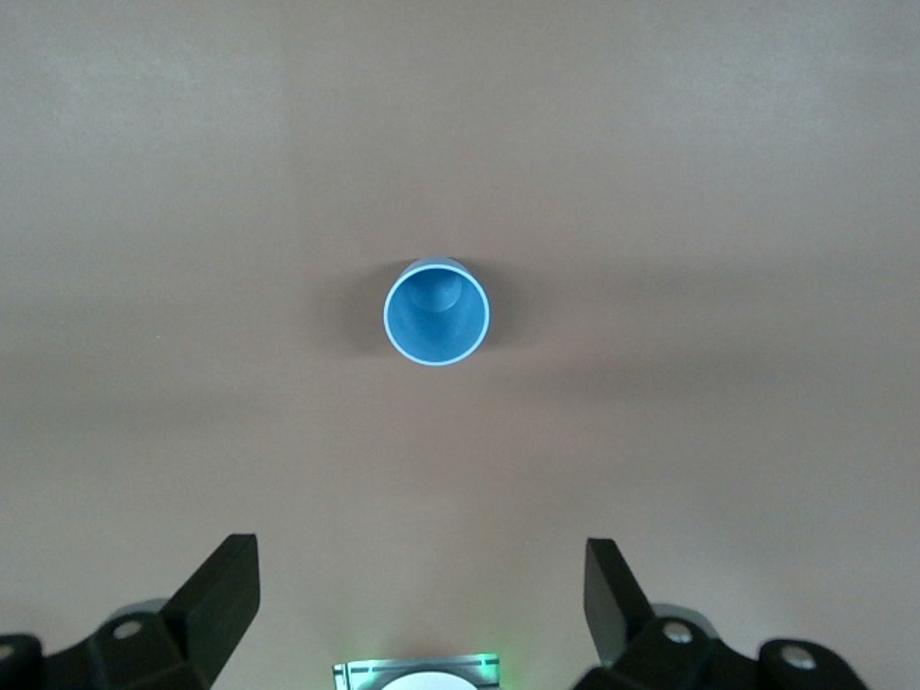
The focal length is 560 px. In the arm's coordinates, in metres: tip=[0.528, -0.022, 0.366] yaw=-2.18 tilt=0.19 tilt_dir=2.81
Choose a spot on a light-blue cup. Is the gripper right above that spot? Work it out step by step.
Light-blue cup: pixel (436, 312)
Spot straight below the gripper: (427, 296)
Error right in the image ≈ 0.007 m
Error up in the image ≈ -0.016 m
Image right, in the arm's axes = (cos(yaw), sin(yaw)) = (cos(-2.18), sin(-2.18)) = (-0.572, -0.820)
Image up, in the arm's axes = (-sin(yaw), cos(yaw)) = (0.820, -0.572)
Move = error right × image right + error up × image up = 0.007 × (-0.572, -0.820) + (-0.016) × (0.820, -0.572) = (-0.017, 0.003) m
Target = tip + move = (0.528, -0.022) + (-0.017, 0.003) = (0.511, -0.019) m
Length of the move = √((-0.017)² + 0.003²) = 0.017 m
Lined up (within 0.02 m)? 0.017 < 0.02, so yes
